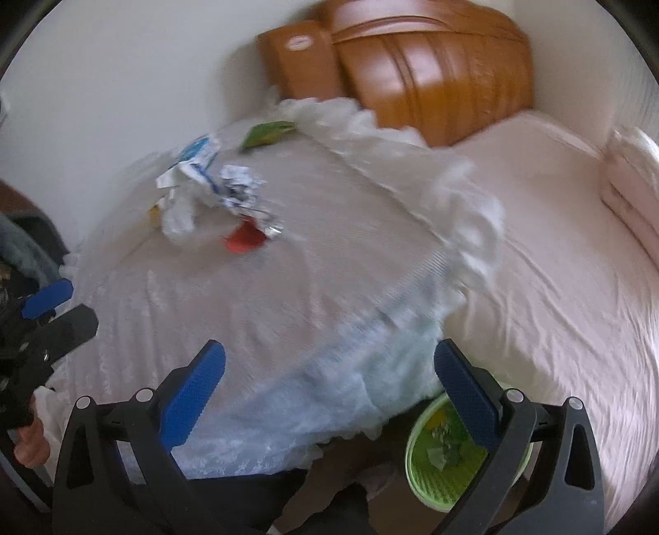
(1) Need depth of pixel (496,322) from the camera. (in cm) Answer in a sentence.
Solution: Relative to the camera, pixel (496,322) sits at a depth of 45.1 cm.
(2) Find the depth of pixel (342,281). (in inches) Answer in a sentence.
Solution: The range from the camera to pixel (342,281) is 8.3 in.
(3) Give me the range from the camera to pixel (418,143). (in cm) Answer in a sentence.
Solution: The distance between the lens and pixel (418,143) is 26.5 cm.
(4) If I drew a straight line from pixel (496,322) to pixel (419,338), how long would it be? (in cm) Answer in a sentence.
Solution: Between pixel (496,322) and pixel (419,338), the distance is 29.8 cm.
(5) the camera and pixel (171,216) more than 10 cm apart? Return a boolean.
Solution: true
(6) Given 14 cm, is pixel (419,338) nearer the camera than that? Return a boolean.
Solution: false
